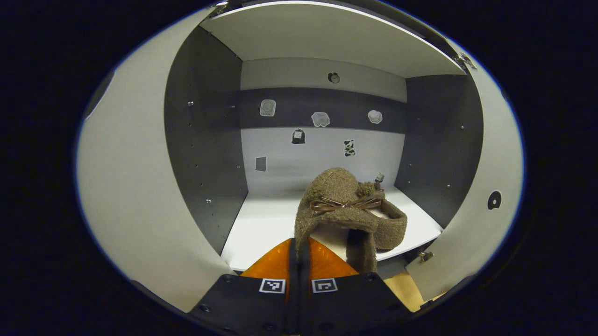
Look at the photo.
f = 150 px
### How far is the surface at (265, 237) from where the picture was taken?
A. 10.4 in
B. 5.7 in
A. 10.4 in

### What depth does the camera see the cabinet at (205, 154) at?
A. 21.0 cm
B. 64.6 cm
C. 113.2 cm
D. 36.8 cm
A. 21.0 cm

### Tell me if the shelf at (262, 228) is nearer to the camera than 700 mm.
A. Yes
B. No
A. Yes

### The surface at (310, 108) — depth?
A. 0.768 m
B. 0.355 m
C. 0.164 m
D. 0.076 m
B. 0.355 m

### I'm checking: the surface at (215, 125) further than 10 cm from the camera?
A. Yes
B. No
A. Yes

